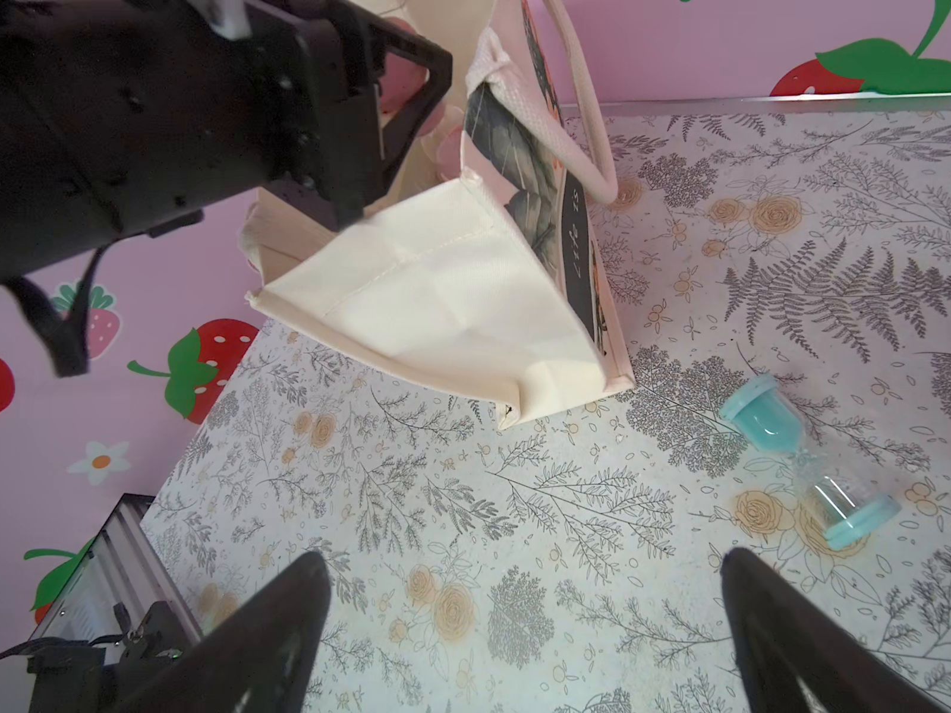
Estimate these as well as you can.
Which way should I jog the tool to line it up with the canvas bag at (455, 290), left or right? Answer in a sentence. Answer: Compared with the jaws, the canvas bag at (455, 290) is off to the left.
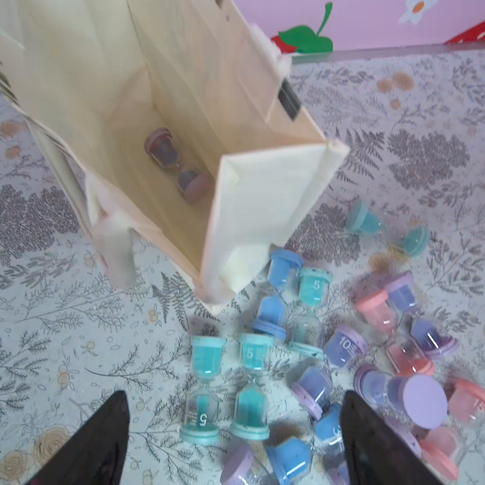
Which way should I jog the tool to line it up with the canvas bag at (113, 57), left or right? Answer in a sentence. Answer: Compared with the jaws, the canvas bag at (113, 57) is off to the left.
